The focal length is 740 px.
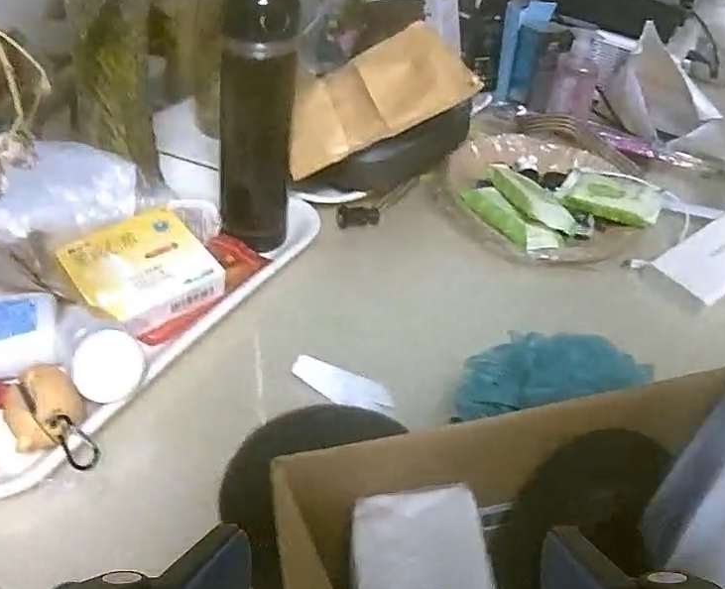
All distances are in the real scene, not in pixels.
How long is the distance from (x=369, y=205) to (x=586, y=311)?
0.756ft

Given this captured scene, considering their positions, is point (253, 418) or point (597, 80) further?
point (597, 80)

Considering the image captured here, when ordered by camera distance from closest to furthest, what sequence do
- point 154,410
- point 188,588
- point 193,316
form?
point 188,588
point 154,410
point 193,316

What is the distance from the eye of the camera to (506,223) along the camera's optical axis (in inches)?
26.18

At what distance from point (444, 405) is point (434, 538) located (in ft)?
0.856

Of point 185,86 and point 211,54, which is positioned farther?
point 185,86

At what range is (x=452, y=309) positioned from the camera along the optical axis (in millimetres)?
602

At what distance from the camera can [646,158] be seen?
0.848 m

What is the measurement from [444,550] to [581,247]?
1.589 feet

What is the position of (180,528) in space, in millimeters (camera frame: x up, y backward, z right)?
(-136, -413, -110)

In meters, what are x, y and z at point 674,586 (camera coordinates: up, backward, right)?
(-0.041, -0.092, 0.044)

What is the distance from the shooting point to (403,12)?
83.0 cm

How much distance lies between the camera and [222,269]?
56.1 cm

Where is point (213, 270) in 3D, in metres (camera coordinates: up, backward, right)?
(0.020, -0.558, -0.114)

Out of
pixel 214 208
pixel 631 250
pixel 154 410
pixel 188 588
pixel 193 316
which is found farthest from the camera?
pixel 631 250

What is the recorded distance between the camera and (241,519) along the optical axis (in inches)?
14.74

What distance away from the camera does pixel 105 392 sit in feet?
1.479

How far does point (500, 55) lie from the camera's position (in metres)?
0.923

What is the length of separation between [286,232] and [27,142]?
1.177 ft

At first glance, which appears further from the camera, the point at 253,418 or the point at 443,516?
the point at 253,418

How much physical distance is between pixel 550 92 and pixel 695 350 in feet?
1.422

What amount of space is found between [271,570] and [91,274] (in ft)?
0.913

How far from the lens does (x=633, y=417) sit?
0.310 metres
